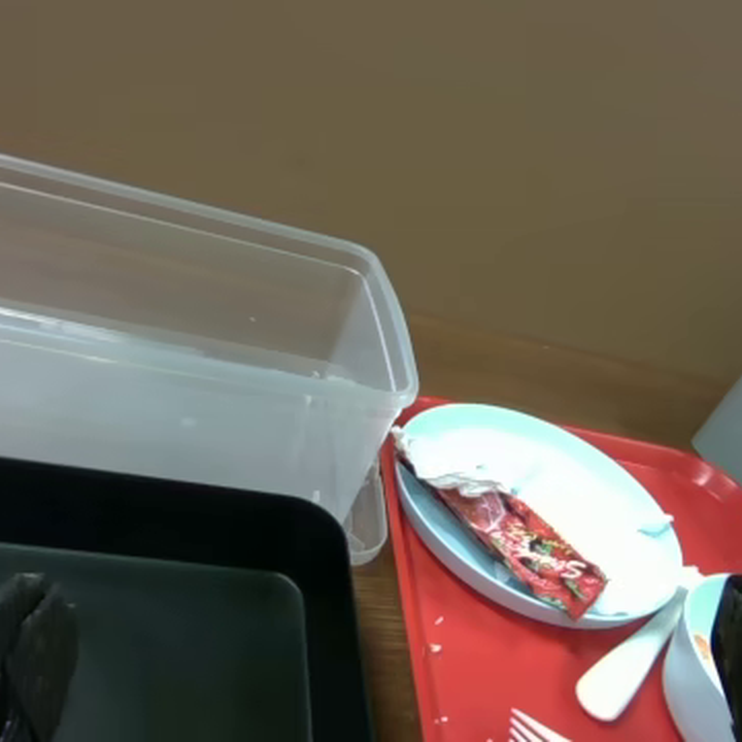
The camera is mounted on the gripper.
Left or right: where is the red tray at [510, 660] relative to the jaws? right
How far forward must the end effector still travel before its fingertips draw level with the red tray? 0.155 m
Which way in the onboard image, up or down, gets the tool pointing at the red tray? down
